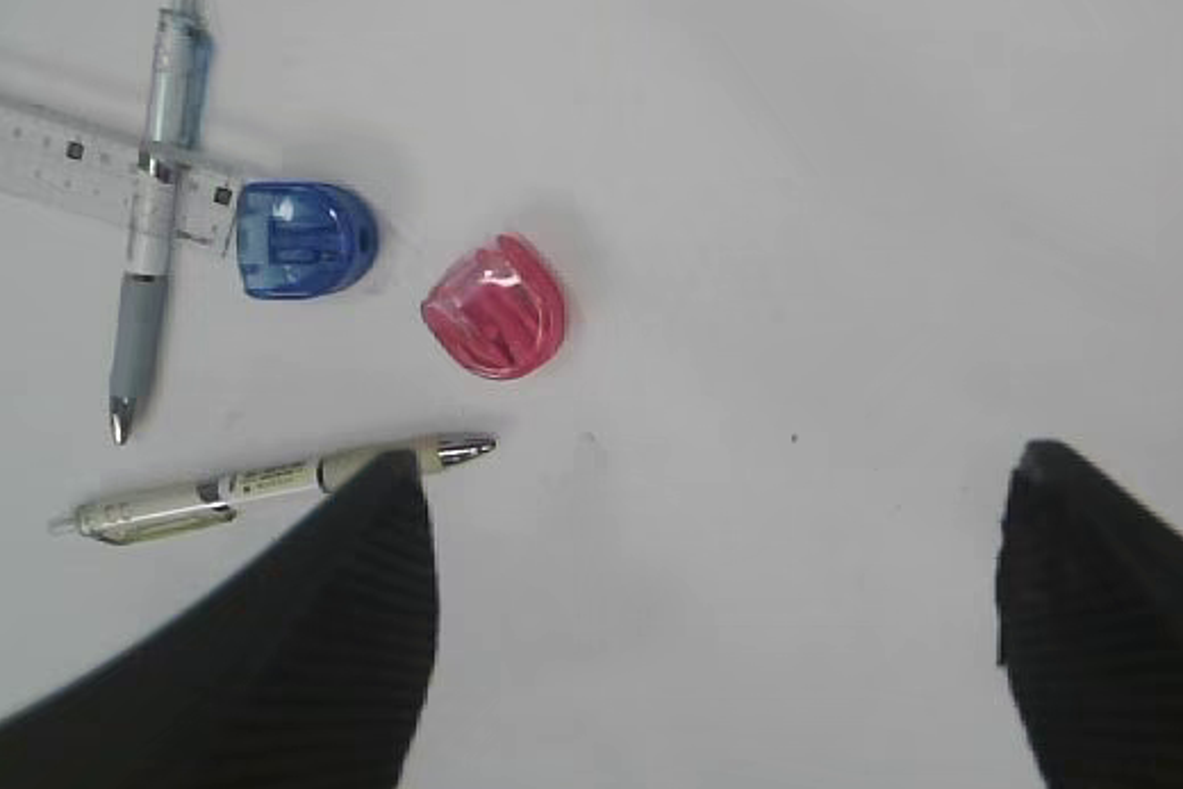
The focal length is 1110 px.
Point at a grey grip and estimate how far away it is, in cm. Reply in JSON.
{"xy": [144, 296], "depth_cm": 35.5}
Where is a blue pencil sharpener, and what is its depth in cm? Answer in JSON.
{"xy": [305, 230], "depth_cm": 34.2}
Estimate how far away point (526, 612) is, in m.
0.360
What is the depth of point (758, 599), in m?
0.353
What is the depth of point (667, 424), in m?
0.352
